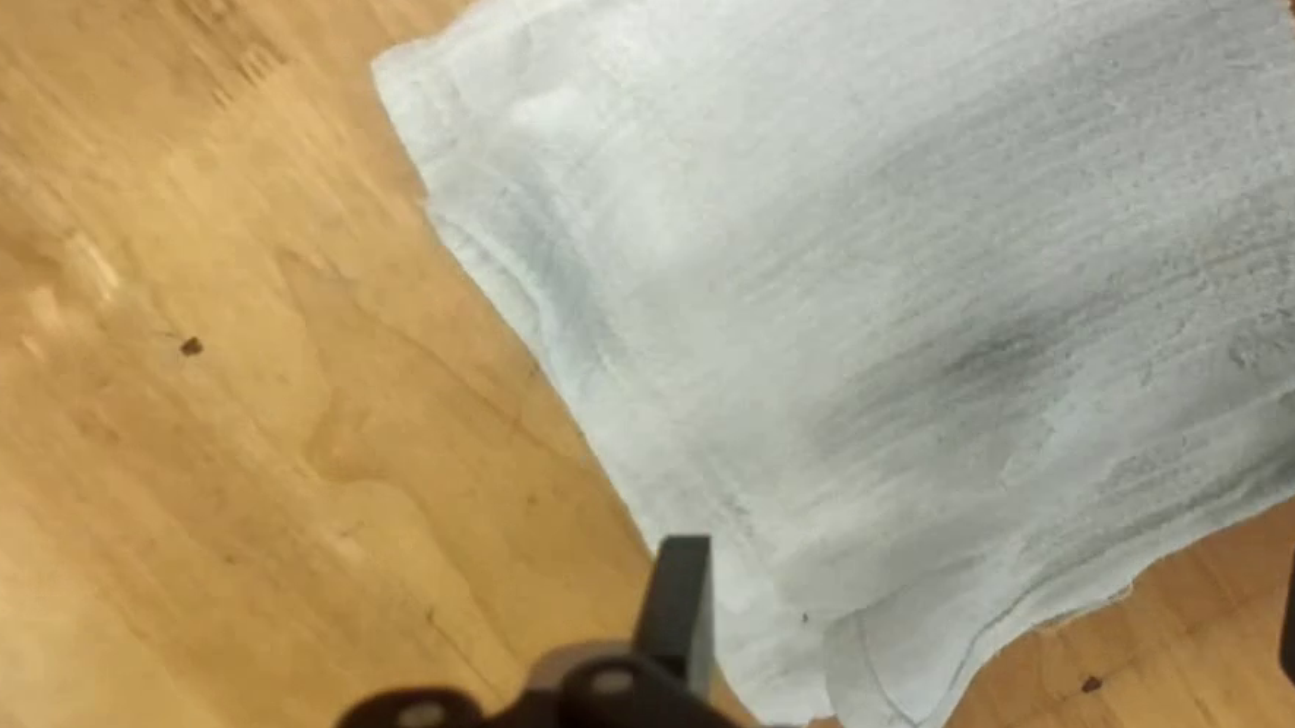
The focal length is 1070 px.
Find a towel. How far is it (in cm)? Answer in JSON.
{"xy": [896, 199], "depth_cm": 24.7}
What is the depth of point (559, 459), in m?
0.30
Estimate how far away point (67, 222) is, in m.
0.28
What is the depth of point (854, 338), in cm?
25.8
